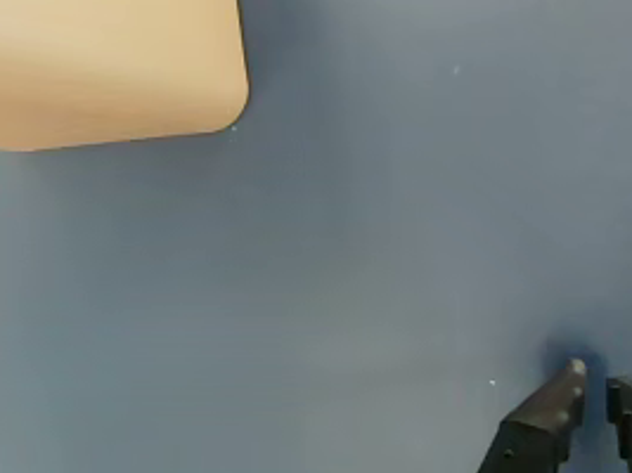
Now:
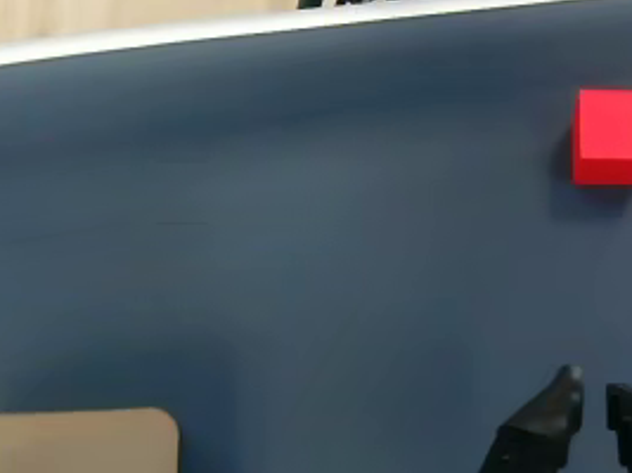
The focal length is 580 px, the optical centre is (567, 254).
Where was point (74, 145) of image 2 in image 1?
out of view
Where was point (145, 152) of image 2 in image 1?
out of view
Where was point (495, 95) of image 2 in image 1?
out of view
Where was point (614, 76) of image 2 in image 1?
out of view
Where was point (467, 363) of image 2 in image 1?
out of view
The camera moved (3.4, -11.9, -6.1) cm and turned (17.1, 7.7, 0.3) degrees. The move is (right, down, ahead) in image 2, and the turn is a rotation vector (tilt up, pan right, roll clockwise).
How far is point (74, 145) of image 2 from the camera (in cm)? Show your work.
In image 1: out of view, so can't triangulate
Depth by eye ≈ 23.4 cm
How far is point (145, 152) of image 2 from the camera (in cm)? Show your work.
In image 1: out of view, so can't triangulate
Depth by eye ≈ 23.6 cm
